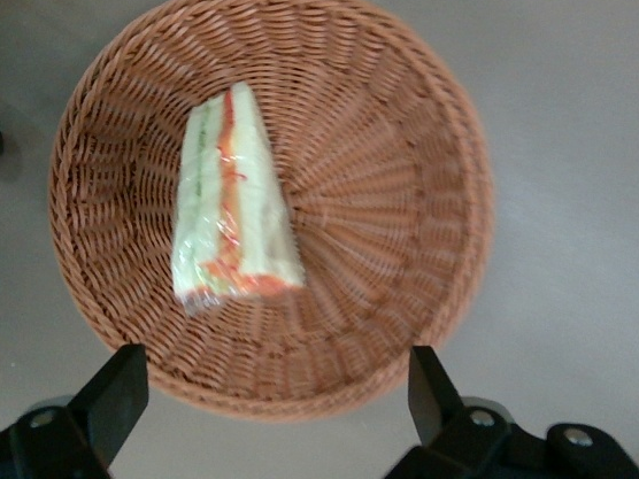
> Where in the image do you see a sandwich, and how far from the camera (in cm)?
(229, 203), 23.5 centimetres
